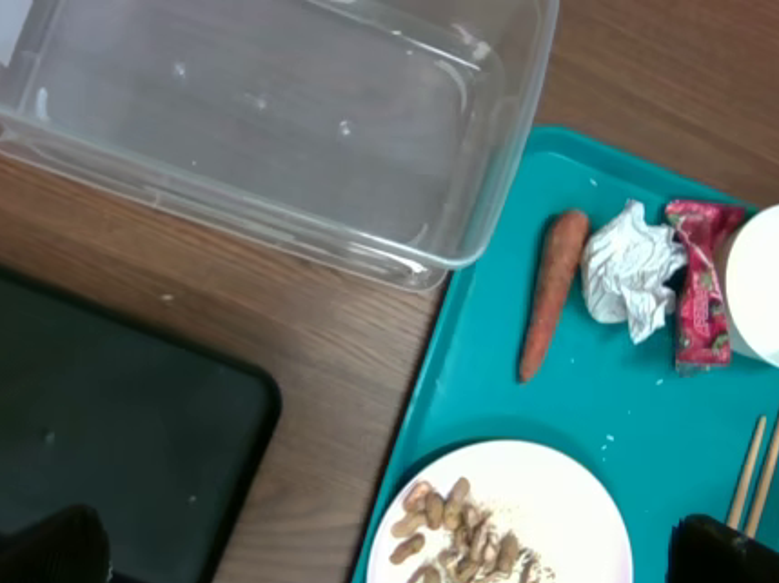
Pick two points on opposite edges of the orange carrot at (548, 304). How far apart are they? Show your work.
Physical size ≈ 12.1 cm
Edge pixels: (529, 378), (573, 211)
Size in pixels = √((573 - 529)² + (378 - 211)²) = 173 px
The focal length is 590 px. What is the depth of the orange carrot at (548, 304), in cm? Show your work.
Distance = focal length × physical size / size in pixels = 590 × 12.1 / 173 = 41.3 cm
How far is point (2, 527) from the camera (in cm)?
37.1
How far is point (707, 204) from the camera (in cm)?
42.8
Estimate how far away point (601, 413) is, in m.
0.435
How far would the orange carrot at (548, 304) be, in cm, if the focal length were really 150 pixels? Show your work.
Distance = focal length × physical size / size in pixels = 150 × 12.1 / 173 = 10.5 cm
